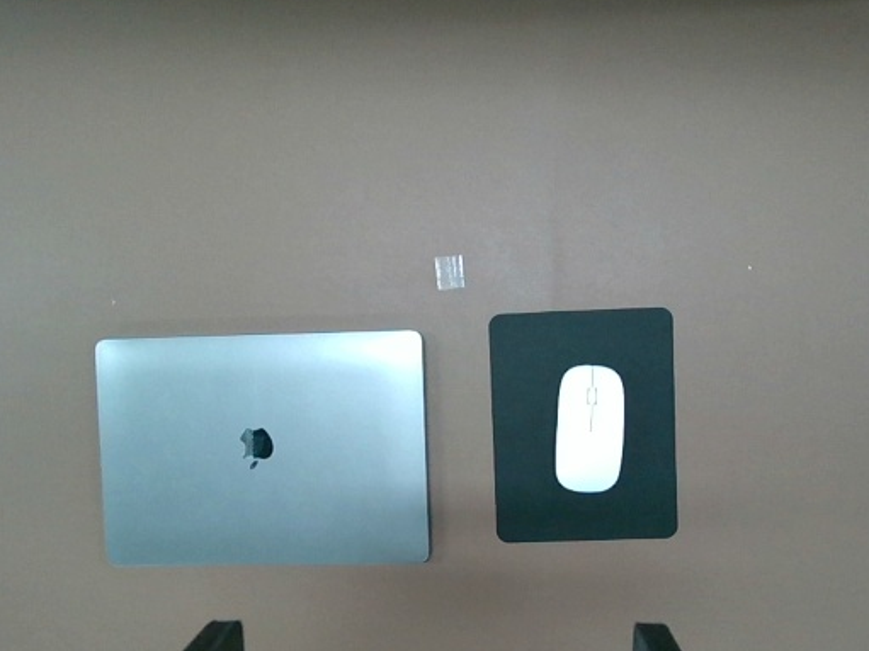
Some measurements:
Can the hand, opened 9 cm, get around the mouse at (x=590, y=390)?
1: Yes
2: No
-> 1
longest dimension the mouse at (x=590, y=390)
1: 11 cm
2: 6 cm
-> 1
